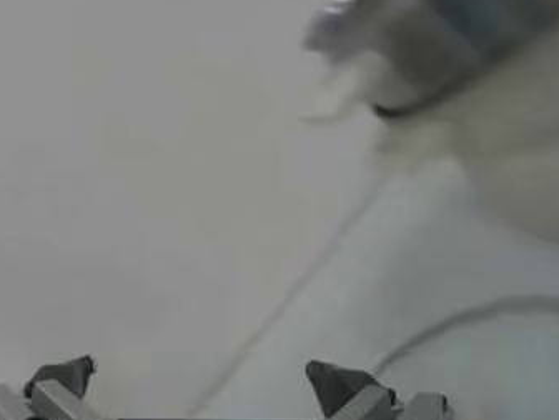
Out of pixel (420,29) and pixel (175,392), the one further from the camera is pixel (175,392).
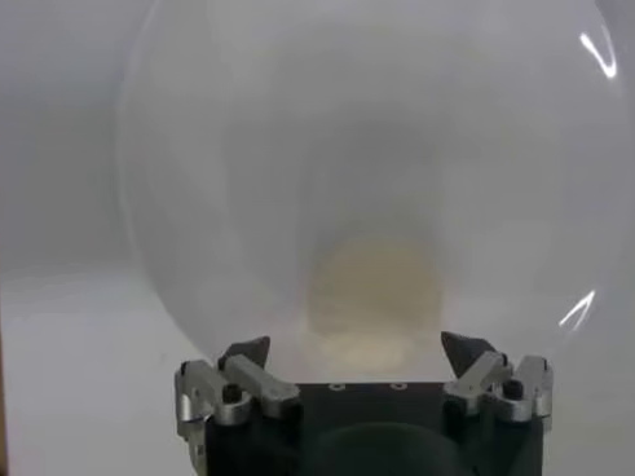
Out of pixel (161,83) and pixel (480,278), the one further from the camera is pixel (480,278).
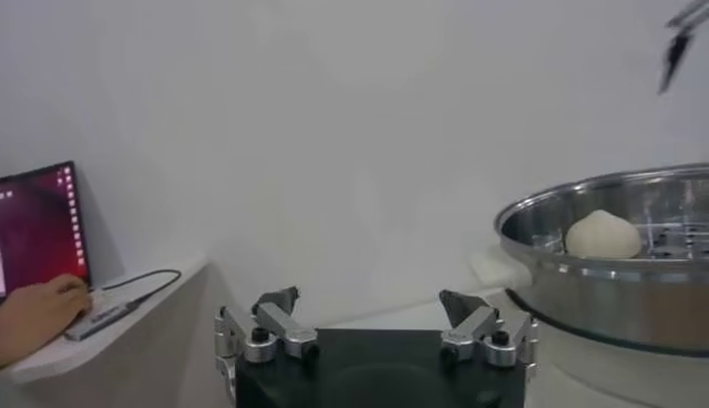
Out of pixel (657,232) and pixel (400,273), the one further from the camera is pixel (400,273).
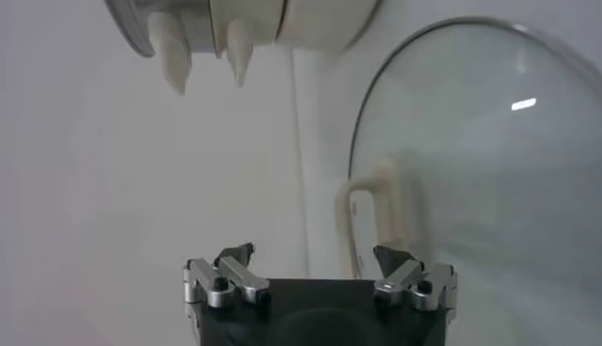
Out of pixel (26,189) and pixel (428,226), the one further from the camera is pixel (26,189).
